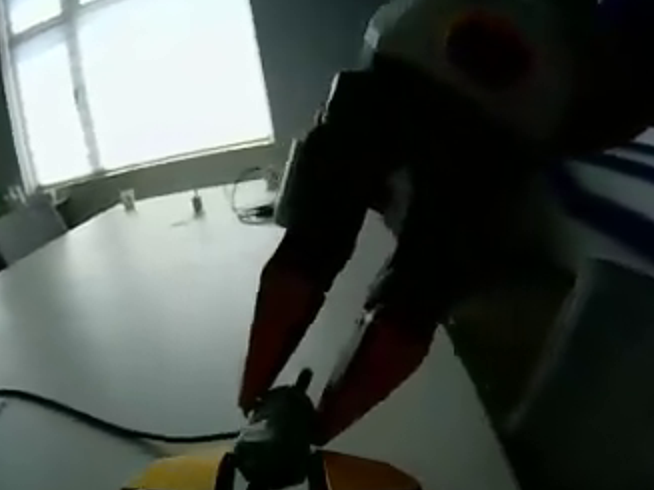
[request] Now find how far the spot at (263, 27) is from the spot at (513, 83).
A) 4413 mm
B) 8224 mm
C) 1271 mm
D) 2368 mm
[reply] D)
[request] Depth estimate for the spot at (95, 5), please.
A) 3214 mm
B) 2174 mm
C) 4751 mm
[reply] B)
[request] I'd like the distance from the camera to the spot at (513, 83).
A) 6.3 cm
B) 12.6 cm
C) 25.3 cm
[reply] B)
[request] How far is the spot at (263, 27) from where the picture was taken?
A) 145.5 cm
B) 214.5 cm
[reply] B)
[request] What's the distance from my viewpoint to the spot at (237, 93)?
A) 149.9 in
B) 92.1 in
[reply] B)
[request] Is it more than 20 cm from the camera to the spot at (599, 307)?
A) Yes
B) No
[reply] A)
